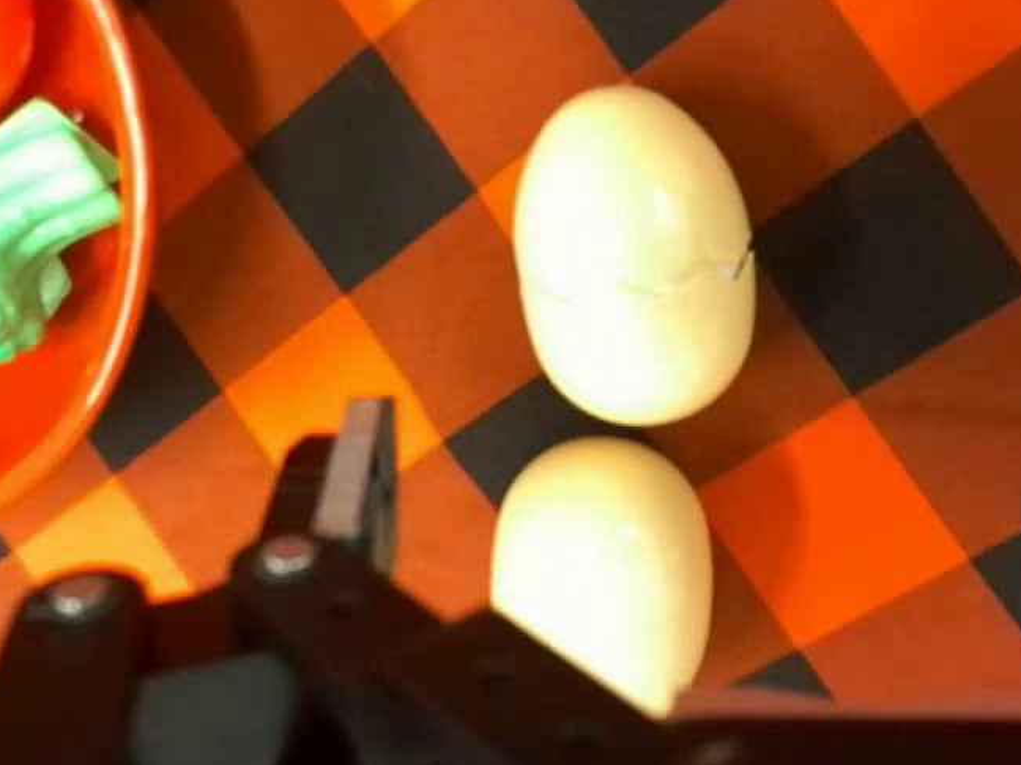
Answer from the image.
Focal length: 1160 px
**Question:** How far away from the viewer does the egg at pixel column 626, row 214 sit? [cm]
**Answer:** 19.2 cm

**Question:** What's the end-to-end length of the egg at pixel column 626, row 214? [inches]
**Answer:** 2.4 in

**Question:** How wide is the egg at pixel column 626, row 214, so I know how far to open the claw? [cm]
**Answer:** 4.1 cm

